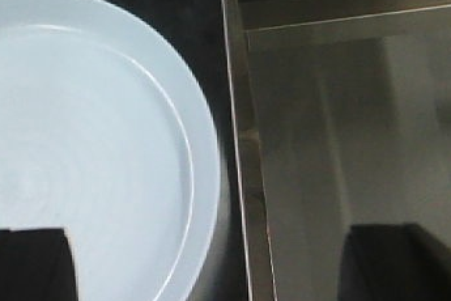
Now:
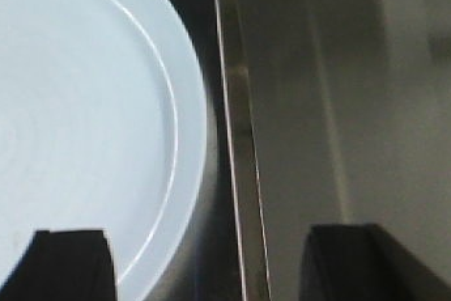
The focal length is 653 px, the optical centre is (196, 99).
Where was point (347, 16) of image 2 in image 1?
[355, 83]
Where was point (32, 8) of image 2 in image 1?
[64, 71]
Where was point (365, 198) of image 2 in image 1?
hidden
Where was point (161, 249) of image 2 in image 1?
[178, 289]
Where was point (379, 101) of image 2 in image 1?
[389, 167]
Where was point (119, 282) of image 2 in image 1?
out of view
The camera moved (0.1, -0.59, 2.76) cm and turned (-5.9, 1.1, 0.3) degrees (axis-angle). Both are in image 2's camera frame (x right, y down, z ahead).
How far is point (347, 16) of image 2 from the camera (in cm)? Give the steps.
Same point in image 1: (355, 83)
Lens distortion: small
With the camera's turn undone = (355, 83) rotated by (5.9, -1.1, -0.3) degrees = (343, 15)
Parallax in x = 343 − 347 = -4 px, too small to triangulate
Depth by eye ≈ 111.9 cm
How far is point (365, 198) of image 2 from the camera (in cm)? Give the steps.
Same point in image 1: hidden, so can't triangulate
Depth by eye ≈ 102.1 cm
